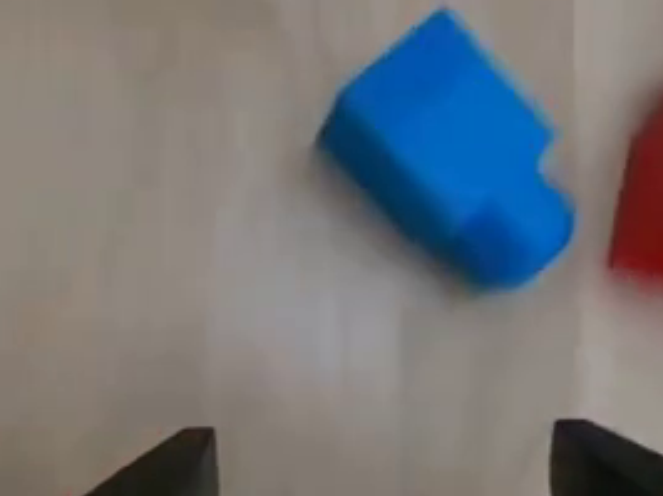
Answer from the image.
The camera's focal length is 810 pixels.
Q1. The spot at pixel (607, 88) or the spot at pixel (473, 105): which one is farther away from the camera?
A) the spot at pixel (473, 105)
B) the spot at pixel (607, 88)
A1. B

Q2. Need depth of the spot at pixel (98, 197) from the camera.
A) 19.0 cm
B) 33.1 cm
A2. A

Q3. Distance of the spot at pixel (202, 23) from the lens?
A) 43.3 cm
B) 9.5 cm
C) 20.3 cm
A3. C

